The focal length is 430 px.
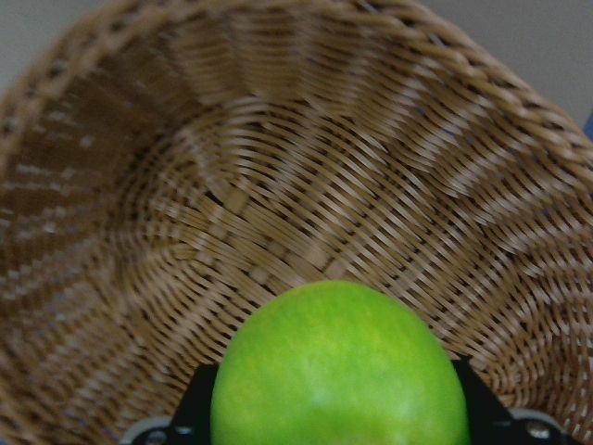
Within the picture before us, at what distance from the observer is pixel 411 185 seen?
226 mm

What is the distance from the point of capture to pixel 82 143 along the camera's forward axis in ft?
0.605

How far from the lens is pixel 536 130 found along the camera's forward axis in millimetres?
163

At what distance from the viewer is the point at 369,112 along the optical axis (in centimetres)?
20.3

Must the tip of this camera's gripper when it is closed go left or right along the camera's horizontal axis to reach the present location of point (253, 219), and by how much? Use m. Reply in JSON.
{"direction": "left", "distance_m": 0.035}

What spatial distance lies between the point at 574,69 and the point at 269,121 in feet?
0.525

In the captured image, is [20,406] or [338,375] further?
[20,406]

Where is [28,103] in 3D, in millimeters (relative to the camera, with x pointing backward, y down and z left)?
(-151, -42, 95)

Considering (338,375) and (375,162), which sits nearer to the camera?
(338,375)

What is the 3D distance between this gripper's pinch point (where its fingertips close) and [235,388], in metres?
0.051

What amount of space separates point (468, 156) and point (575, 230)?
5.8 centimetres

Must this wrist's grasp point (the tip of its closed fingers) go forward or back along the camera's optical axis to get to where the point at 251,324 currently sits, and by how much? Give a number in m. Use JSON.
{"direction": "back", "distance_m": 0.026}

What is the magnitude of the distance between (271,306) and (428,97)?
0.356 feet

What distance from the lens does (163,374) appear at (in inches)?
9.14

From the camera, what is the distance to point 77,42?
149 mm

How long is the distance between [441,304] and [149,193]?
6.49 inches

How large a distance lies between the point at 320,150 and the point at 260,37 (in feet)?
0.213

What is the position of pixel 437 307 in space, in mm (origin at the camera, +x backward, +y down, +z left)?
(-236, 46, -76)

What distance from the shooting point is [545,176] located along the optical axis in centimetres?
18.0

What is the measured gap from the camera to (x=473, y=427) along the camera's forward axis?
0.402 ft

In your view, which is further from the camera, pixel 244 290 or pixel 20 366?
pixel 244 290

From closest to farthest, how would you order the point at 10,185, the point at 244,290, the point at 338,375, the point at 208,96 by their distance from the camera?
the point at 338,375
the point at 10,185
the point at 208,96
the point at 244,290

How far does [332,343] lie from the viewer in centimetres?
11.8

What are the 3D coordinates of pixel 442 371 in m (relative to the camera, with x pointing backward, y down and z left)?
(-0.123, 0.043, -0.041)

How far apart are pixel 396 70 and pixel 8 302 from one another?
18.6 cm

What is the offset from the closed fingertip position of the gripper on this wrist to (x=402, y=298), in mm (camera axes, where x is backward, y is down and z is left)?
(-74, -17, -45)

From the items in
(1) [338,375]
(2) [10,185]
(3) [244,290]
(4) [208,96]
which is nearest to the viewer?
(1) [338,375]
